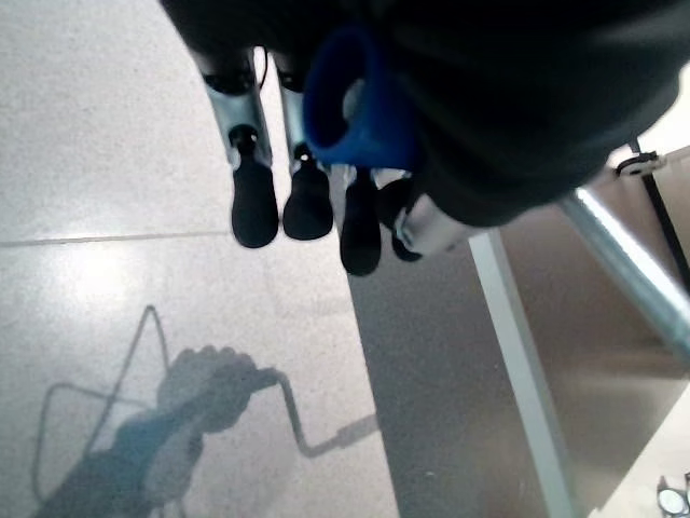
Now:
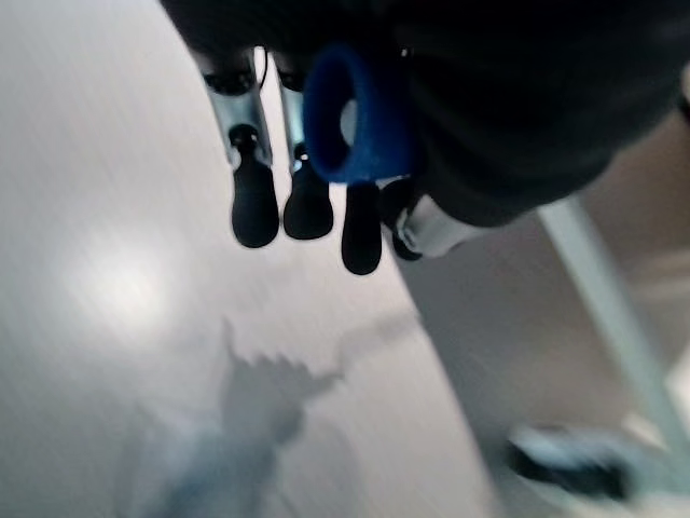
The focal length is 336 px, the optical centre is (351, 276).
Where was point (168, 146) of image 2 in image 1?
[179, 242]
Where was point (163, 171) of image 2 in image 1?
[168, 268]
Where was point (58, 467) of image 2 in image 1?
out of view
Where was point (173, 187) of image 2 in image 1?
[174, 285]
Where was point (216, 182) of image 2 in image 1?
[216, 283]
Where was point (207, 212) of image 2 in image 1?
[201, 313]
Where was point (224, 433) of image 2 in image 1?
out of view
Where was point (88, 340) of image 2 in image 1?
[62, 442]
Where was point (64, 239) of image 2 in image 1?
[59, 334]
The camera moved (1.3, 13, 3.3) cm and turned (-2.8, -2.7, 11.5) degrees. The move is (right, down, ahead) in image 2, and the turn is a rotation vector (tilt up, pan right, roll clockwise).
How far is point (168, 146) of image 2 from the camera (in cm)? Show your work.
Same point in image 1: (179, 242)
Lens distortion: small
Without the rotation = (179, 242) rotated by (2.8, 2.7, -11.5) degrees = (193, 259)
Disparity in y = 259 − 146 = 113 px
Pixels from centre = 259 − 276 = -17 px
Depth = (focal length × move down − pixels from centre × move ahead) ÷ disparity = (336 × 13 − (-17) × 3.3) ÷ 113 = (4368 − (-56.1)) ÷ 113 = 4424.1 ÷ 113 = 39.2 cm
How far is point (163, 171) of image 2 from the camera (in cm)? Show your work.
Same point in image 1: (168, 268)
Lens distortion: small
Without the rotation = (168, 268) rotated by (2.8, 2.7, -11.5) degrees = (188, 286)
Disparity in y = 286 − 171 = 115 px
Pixels from centre = 286 − 276 = 10 px
Depth = (focal length × move down − pixels from centre × move ahead) ÷ disparity = (336 × 13 − 10 × 3.3) ÷ 115 = (4368 − 33) ÷ 115 = 4335 ÷ 115 = 37.7 cm
